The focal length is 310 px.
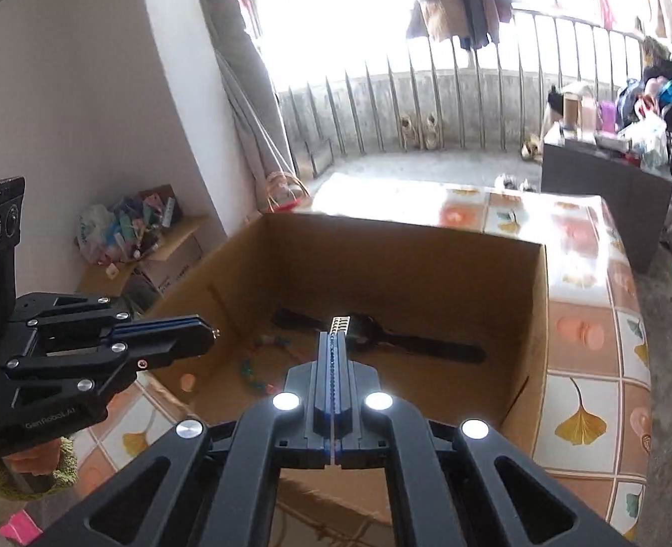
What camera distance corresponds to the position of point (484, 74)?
150.8cm

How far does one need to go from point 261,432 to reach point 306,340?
0.262 metres

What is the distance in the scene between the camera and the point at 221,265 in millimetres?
309

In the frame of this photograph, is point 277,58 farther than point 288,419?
Yes

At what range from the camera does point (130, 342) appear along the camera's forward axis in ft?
0.412

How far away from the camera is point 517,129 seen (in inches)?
65.86

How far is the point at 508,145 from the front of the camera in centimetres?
177.1

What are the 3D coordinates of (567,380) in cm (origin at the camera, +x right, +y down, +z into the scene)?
(21.6, 10.1, 21.4)

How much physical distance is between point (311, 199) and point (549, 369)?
53.0 cm

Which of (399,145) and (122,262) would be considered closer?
(122,262)

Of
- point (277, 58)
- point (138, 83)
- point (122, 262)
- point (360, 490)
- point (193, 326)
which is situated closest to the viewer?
point (193, 326)

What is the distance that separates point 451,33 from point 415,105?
0.831 metres

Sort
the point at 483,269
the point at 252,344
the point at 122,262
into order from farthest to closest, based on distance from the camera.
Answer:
1. the point at 122,262
2. the point at 252,344
3. the point at 483,269

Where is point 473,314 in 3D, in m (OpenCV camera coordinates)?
(0.134, 0.040, 0.276)

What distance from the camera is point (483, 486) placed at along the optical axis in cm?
5.0

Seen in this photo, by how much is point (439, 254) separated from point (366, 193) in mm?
356

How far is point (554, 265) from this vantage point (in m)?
0.327

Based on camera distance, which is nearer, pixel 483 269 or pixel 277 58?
pixel 483 269

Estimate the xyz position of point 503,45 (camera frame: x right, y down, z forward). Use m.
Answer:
(1.064, -1.416, 1.316)

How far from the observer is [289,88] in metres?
1.982

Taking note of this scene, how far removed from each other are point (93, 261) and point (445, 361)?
4.191ft

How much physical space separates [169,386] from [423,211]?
1.451 feet

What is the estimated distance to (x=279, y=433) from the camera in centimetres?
7.5
